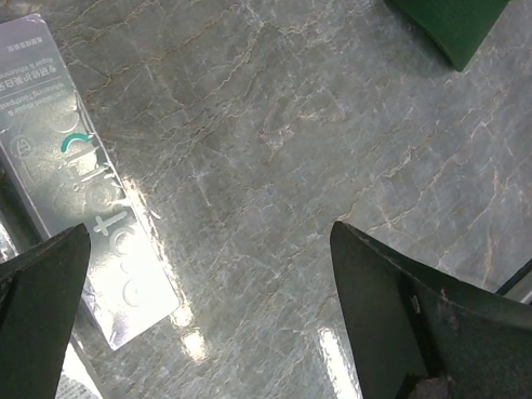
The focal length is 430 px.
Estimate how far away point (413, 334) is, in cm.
8.7
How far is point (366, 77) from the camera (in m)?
0.350
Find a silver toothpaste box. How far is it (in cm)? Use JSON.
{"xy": [11, 67], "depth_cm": 19.5}
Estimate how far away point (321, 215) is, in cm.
33.0
